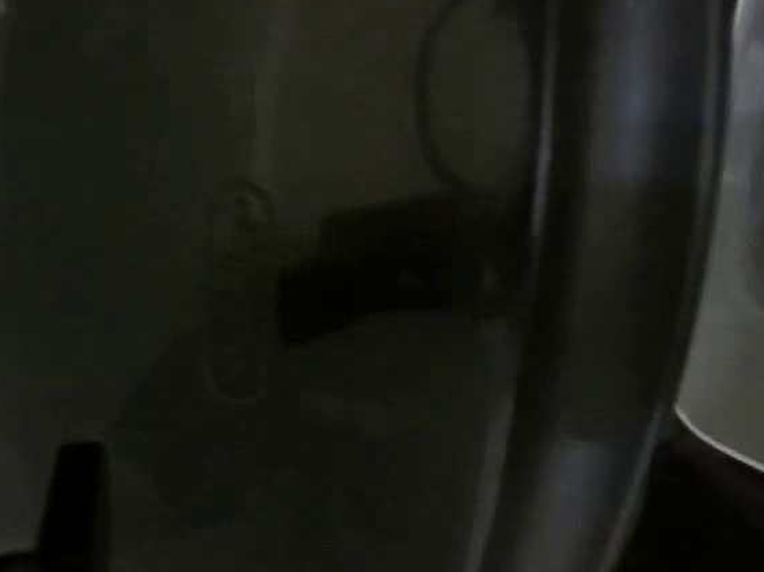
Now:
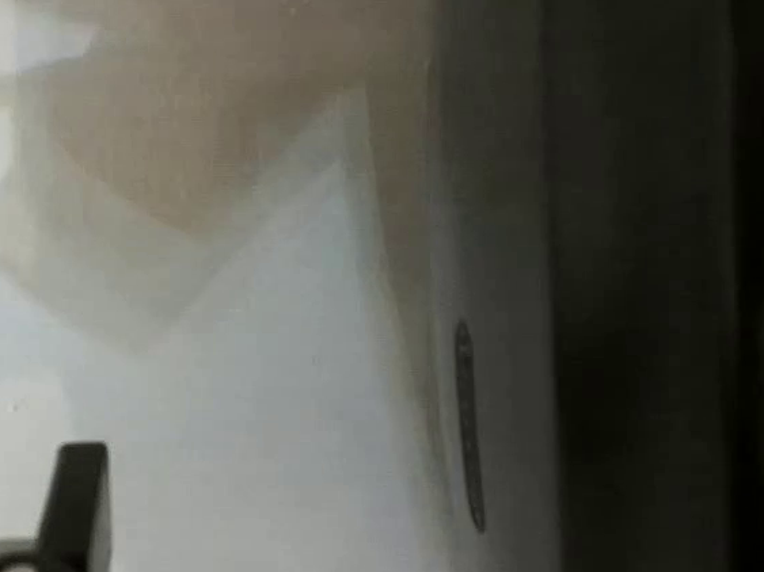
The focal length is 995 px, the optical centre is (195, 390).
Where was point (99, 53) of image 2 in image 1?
out of view
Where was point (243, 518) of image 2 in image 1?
out of view
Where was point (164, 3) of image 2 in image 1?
out of view
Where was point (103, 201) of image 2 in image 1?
out of view
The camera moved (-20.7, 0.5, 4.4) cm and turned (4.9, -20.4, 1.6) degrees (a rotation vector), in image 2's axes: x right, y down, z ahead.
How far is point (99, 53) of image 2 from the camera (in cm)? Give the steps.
Same point in image 1: out of view, so can't triangulate
Depth: about 31.0 cm
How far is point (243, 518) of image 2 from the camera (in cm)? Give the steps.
Same point in image 1: out of view, so can't triangulate
Depth: about 37.8 cm
